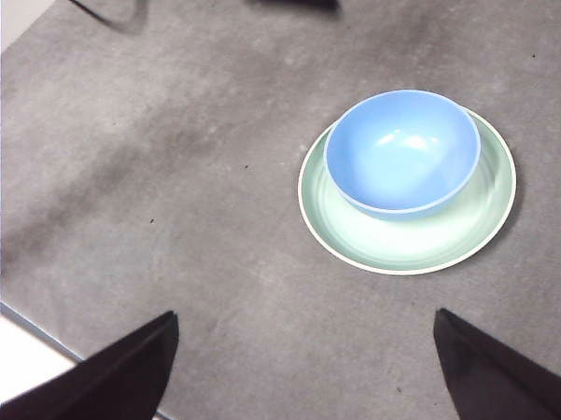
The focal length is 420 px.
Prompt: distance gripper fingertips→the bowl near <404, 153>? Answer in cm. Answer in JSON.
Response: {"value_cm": 34.8}

